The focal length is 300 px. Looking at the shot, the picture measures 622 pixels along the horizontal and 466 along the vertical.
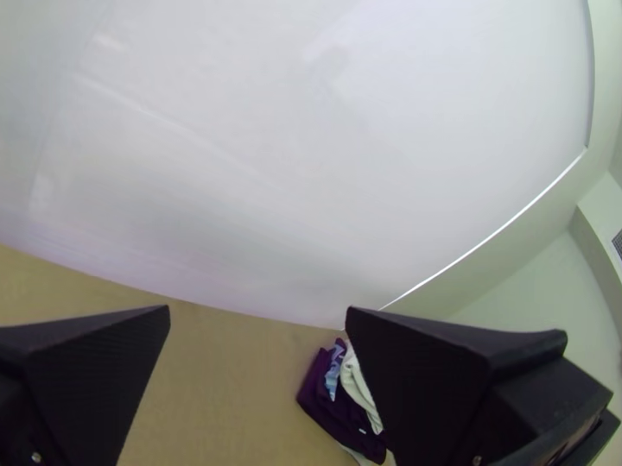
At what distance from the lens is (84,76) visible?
26.2 centimetres

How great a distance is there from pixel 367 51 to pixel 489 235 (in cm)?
95.4

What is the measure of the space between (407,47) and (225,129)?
32.2cm

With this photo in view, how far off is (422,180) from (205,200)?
19.01 inches

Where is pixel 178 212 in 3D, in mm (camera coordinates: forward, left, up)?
(503, 239, 38)

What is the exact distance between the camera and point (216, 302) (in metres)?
0.783

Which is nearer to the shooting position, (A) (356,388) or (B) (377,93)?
(B) (377,93)

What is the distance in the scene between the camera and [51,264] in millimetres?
324

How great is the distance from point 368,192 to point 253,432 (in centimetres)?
53.3

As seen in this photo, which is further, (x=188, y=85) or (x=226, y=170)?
(x=226, y=170)

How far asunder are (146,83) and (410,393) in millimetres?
418

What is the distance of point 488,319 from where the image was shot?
173.7 centimetres

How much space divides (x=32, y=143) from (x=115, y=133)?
0.146 metres

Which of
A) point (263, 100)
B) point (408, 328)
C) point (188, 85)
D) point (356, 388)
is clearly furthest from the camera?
point (356, 388)

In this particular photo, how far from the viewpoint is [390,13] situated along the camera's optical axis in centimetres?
34.2

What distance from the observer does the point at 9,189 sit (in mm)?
309

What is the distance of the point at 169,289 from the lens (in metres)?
0.671

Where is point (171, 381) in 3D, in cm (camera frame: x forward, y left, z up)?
(39.2, 21.2, -23.9)

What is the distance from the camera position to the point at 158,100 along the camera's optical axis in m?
0.339

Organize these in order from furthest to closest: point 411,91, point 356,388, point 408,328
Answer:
1. point 356,388
2. point 411,91
3. point 408,328

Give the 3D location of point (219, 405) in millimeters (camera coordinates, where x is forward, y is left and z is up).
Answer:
(436, 146, -300)

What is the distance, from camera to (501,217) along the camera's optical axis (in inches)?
38.08

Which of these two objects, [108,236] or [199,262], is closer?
[108,236]
